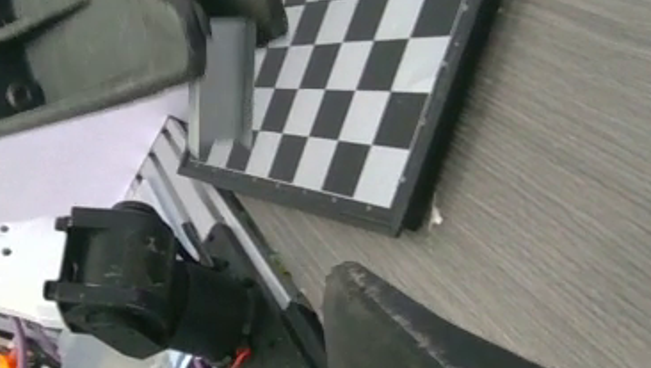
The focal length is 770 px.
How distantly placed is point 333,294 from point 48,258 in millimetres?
369

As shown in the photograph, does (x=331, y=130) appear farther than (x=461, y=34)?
Yes

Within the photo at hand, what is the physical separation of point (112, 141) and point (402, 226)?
0.441 m

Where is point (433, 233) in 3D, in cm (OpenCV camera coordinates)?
(5.8, 2.8, 45.7)

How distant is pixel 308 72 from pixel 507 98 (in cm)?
17.5

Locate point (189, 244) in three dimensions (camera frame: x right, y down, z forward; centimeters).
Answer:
(-12.0, 5.3, 67.1)

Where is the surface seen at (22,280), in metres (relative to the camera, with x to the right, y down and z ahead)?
(-0.189, 0.060, 0.456)

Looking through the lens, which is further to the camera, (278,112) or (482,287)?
(278,112)

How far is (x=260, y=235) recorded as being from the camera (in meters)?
0.603

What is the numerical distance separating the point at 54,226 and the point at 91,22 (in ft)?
1.124

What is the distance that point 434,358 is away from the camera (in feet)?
0.320

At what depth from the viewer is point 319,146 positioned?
1.755 feet

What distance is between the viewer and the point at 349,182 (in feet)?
1.626

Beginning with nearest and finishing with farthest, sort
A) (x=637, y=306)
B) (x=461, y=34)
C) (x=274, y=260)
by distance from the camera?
(x=637, y=306)
(x=461, y=34)
(x=274, y=260)

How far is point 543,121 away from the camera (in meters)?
0.424

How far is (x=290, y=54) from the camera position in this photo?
613mm

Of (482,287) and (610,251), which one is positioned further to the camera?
(482,287)

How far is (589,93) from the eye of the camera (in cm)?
40.8

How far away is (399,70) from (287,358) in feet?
0.643

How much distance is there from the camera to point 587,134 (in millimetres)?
401

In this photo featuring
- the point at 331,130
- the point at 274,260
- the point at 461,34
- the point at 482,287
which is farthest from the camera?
the point at 274,260

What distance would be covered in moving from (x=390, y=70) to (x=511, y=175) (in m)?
0.114

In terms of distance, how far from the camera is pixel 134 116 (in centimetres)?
79.4
